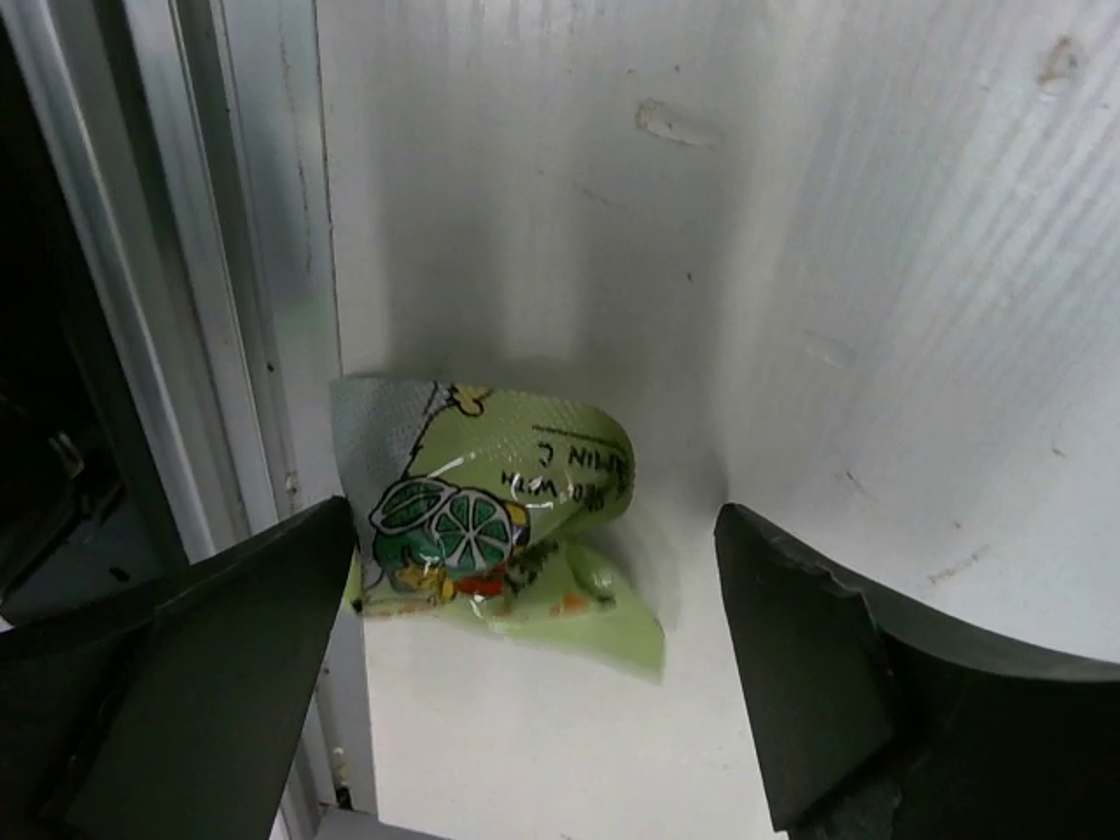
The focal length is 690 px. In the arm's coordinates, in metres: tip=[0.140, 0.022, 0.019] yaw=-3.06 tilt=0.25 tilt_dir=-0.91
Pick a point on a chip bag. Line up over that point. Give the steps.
Chip bag: at (476, 485)
Going straight down, the gripper lands at: (531, 506)
Offset right in the image ≈ -0.008 m
Offset up in the image ≈ 0.019 m
Image right, in the arm's axes = (cos(yaw), sin(yaw)) = (cos(-3.06), sin(-3.06)) = (-0.997, -0.082)
Image up, in the arm's axes = (-sin(yaw), cos(yaw)) = (0.082, -0.997)
Move = offset right · image right + offset up · image up = -0.008 · (-0.997, -0.082) + 0.019 · (0.082, -0.997) = (0.010, -0.018) m
Goal = tip + move = (0.140, 0.022) + (0.010, -0.018) = (0.150, 0.004) m
Distance to move = √(0.010² + (-0.018)²) = 0.021 m
Lined up to begin with (within 0.02 m)? 0.021 ≥ 0.02, so no
